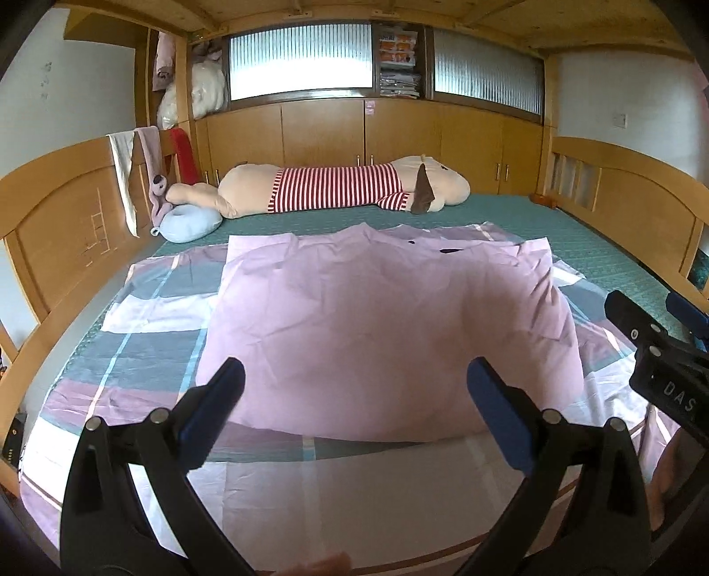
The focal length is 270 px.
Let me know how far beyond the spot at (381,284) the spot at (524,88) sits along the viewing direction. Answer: around 0.703 m
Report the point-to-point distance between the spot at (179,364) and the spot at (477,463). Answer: around 0.490 m
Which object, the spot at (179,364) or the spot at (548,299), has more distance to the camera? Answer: the spot at (179,364)
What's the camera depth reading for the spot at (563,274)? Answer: around 0.630 m
